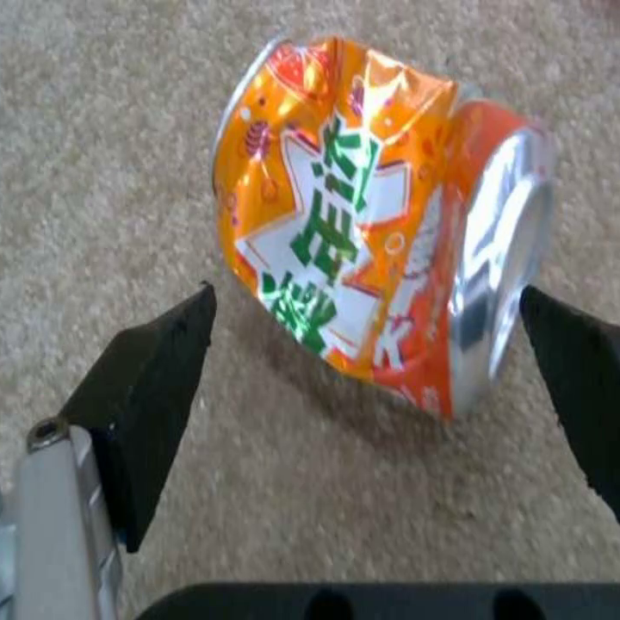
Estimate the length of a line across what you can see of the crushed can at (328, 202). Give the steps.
Real size ≈ 10.8 cm
Edge pixels: (214, 156), (528, 282)
Size in pixels = √((528 − 214)² + (282 − 156)²) = 338 px
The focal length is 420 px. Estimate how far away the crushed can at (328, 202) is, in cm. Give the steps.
Depth = focal length × real size / size in pixels = 420 × 10.8 / 338 = 13.4 cm
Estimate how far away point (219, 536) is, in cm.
14.3
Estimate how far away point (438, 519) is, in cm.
13.3
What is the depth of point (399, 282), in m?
0.122
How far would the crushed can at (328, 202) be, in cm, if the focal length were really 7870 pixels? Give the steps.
Depth = focal length × real size / size in pixels = 7870 × 10.8 / 338 = 251.5 cm
